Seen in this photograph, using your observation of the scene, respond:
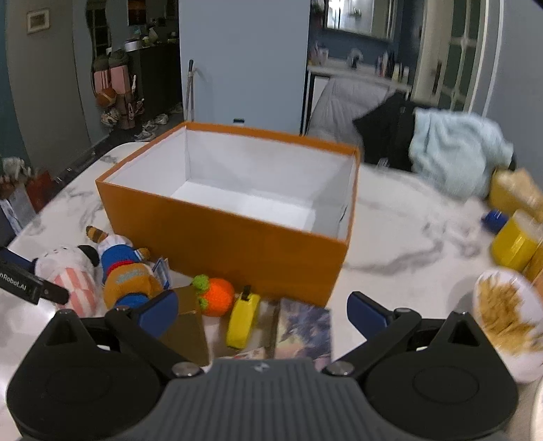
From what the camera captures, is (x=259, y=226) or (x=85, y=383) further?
(x=259, y=226)

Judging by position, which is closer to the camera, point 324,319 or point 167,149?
point 324,319

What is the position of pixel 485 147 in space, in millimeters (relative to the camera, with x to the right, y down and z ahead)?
(452, -162, 398)

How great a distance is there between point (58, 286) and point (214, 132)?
299 millimetres

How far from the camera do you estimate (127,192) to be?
0.233 m

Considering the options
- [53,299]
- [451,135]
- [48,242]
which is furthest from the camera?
[451,135]

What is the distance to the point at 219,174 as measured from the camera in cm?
40.9

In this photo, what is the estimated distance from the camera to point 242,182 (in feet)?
1.337

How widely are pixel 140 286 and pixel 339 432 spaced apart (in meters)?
0.230

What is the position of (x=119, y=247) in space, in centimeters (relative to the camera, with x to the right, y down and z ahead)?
(-16.4, 2.7, 24.7)

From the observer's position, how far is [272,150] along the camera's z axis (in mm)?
368

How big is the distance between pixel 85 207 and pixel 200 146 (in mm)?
222

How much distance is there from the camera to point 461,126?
0.425 m

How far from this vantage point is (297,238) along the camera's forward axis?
0.198 metres

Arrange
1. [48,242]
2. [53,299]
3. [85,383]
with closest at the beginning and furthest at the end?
[85,383], [53,299], [48,242]

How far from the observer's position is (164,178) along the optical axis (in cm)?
36.9

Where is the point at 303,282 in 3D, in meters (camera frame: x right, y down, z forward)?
(0.028, 0.054, 0.225)

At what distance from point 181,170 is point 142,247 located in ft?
0.567

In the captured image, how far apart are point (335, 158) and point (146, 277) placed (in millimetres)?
275

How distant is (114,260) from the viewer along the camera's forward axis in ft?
0.773

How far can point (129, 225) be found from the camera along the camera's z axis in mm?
261

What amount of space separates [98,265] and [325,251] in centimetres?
26.8

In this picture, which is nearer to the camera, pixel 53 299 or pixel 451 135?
pixel 53 299
